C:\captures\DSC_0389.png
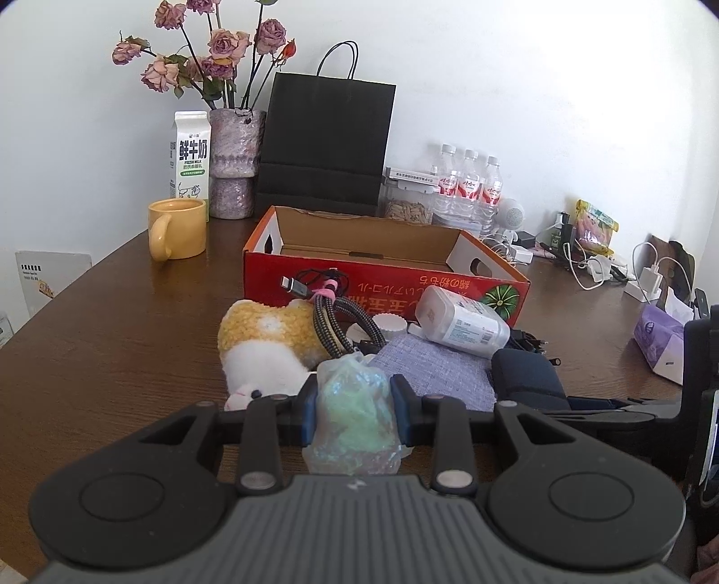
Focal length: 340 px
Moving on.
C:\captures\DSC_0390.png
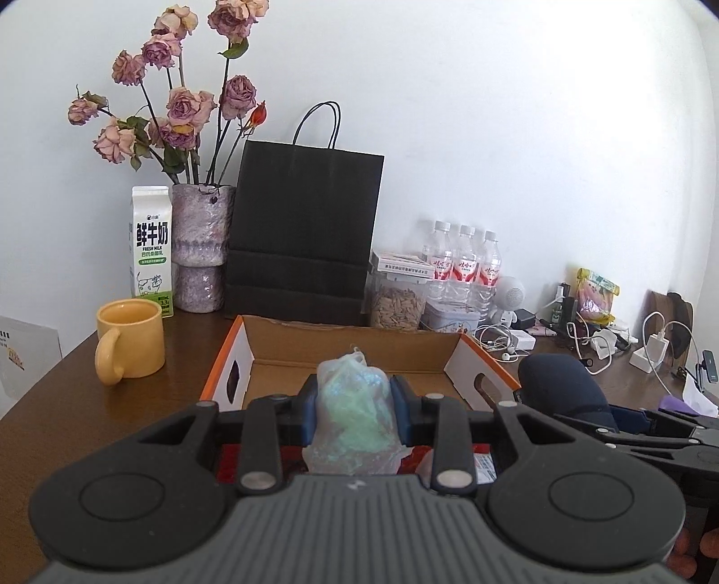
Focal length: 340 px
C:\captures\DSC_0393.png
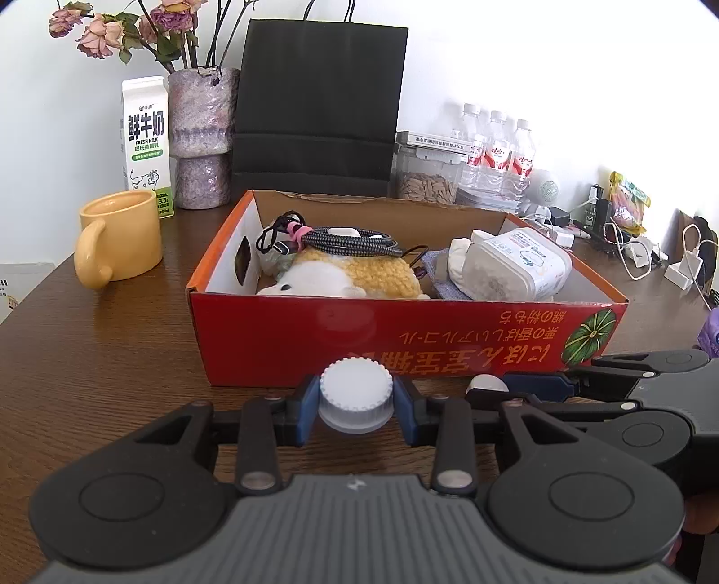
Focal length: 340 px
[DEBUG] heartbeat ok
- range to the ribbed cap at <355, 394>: 5 inches
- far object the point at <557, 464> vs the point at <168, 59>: The point at <168, 59>
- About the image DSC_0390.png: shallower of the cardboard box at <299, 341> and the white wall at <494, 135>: The cardboard box
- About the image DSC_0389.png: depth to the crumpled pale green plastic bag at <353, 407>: 5 inches
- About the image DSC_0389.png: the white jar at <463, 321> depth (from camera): 12 inches
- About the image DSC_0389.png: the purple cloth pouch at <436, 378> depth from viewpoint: 9 inches
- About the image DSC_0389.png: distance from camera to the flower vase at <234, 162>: 24 inches
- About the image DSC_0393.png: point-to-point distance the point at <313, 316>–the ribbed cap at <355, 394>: 2 inches
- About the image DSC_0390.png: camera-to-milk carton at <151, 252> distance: 19 inches
